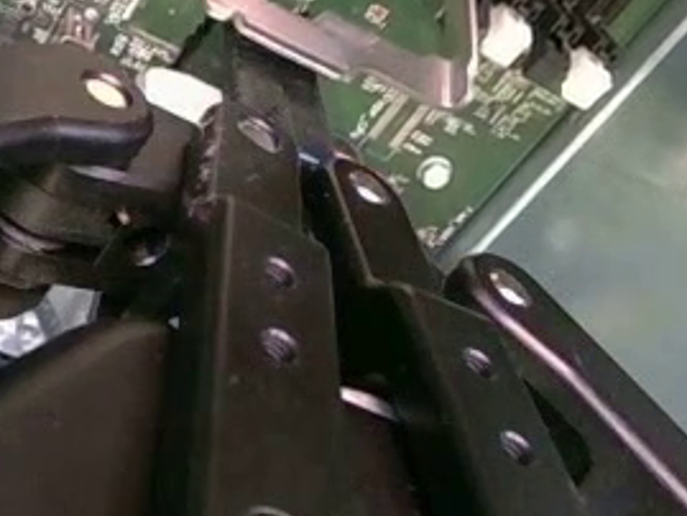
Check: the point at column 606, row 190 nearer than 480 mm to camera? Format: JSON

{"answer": true}

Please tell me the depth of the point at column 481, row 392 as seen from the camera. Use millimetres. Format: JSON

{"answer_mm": 95}

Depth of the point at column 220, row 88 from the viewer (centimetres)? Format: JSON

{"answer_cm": 14.4}

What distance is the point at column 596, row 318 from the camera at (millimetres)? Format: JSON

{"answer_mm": 209}

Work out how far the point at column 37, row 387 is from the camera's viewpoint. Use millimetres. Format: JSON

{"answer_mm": 74}

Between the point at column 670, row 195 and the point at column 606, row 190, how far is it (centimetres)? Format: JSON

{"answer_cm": 1.7}

